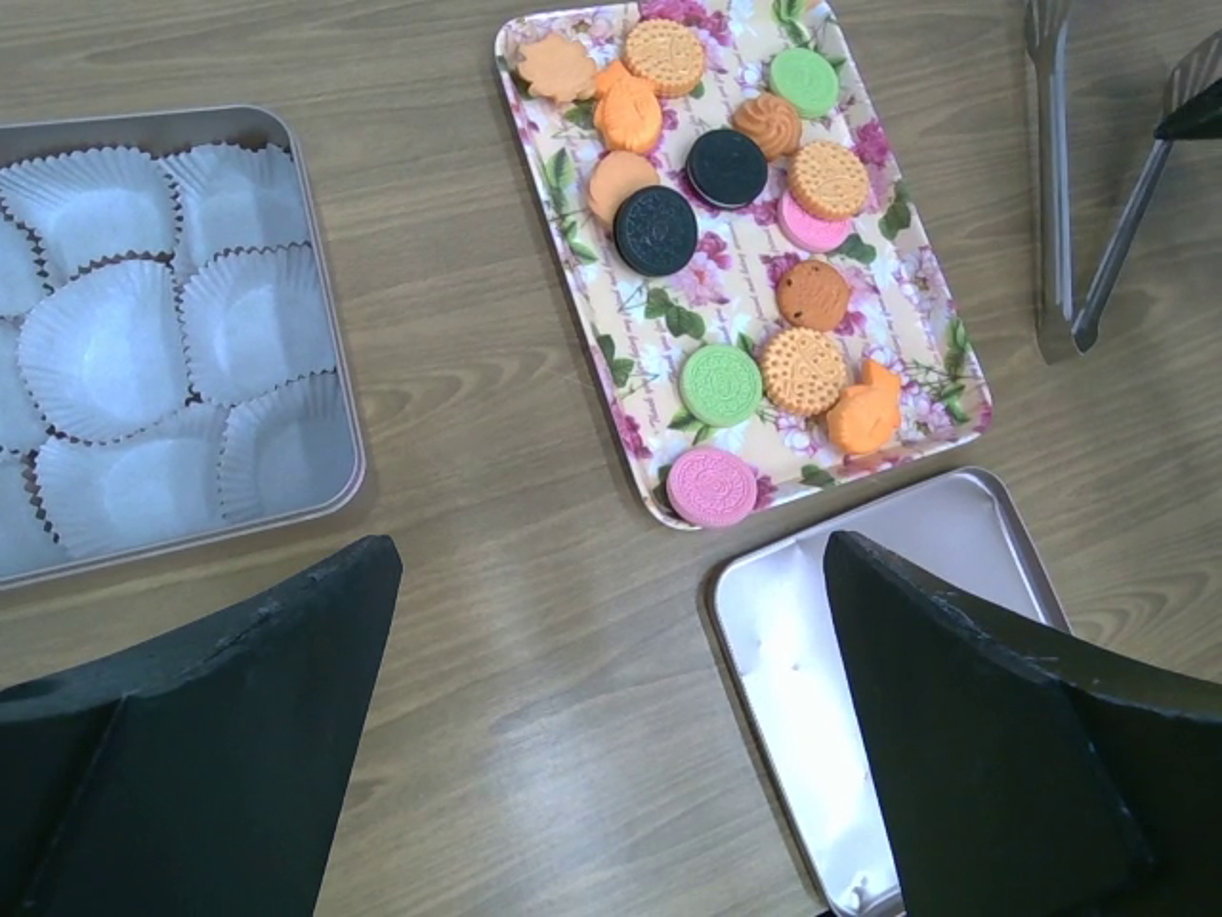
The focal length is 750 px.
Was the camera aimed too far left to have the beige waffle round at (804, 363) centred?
yes

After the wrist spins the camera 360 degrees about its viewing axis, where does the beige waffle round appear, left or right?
right

